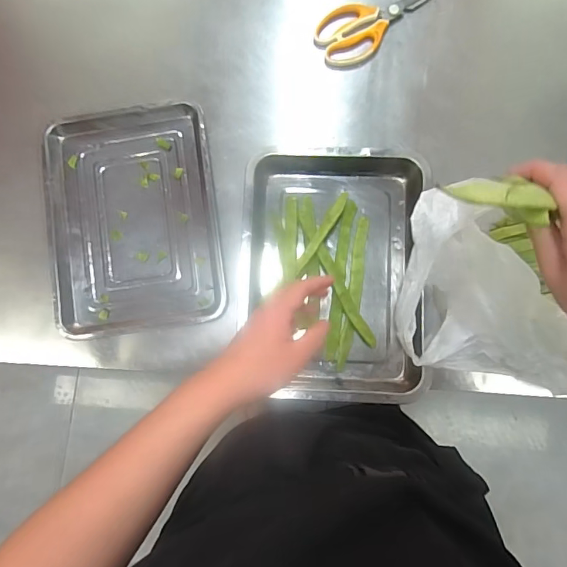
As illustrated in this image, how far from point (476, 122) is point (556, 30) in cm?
19.0

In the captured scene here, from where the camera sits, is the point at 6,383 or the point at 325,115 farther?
the point at 6,383

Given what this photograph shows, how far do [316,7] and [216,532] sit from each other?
0.74 metres

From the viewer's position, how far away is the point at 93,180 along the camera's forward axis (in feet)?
2.37

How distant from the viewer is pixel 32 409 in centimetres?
150.2

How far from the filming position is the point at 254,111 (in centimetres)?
72.3

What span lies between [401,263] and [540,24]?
1.439 ft

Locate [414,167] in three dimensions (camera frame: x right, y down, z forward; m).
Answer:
(0.187, -0.165, 0.658)

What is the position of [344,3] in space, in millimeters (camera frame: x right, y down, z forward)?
(97, -443, 730)

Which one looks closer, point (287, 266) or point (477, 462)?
point (287, 266)

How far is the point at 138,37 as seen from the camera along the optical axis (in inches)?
29.55

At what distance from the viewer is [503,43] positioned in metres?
0.72

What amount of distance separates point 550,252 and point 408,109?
43.9cm

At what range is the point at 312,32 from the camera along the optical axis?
2.386 ft

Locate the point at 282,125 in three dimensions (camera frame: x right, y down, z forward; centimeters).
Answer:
(-0.1, -24.4, 71.5)

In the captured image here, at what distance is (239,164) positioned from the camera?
0.71 m

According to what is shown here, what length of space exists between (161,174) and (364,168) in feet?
1.02

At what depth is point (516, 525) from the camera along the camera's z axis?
1.38m

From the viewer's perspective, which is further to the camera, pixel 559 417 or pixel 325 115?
pixel 559 417

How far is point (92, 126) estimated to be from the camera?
2.367 ft

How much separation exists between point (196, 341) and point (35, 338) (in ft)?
0.82
